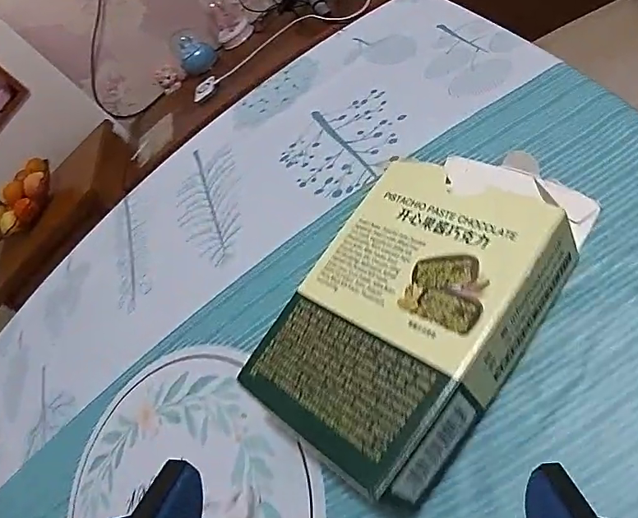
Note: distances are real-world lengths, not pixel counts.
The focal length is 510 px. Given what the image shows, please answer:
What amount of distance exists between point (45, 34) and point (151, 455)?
1585 millimetres

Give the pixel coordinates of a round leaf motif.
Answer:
[210,517]

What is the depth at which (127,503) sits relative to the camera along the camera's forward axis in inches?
9.28

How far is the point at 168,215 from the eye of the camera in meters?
0.37

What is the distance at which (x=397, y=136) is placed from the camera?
11.03 inches

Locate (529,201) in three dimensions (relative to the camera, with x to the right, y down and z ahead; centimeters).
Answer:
(7.6, -2.3, 17.4)

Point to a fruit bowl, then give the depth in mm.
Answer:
(20, 197), 1269 mm

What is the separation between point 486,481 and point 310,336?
85mm

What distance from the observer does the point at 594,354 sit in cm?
15.6

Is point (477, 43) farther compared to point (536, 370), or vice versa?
point (477, 43)

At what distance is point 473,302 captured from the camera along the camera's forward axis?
0.16 meters

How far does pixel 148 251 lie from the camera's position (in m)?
0.36

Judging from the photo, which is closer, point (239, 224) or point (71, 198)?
point (239, 224)

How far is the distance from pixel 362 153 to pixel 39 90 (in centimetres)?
151.6

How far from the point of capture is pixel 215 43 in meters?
1.51

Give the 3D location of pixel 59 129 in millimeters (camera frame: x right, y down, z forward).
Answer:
(-853, -451, 1477)

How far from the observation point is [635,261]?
16.5 centimetres

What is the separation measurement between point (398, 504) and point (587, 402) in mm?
76

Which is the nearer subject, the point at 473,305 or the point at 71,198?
the point at 473,305
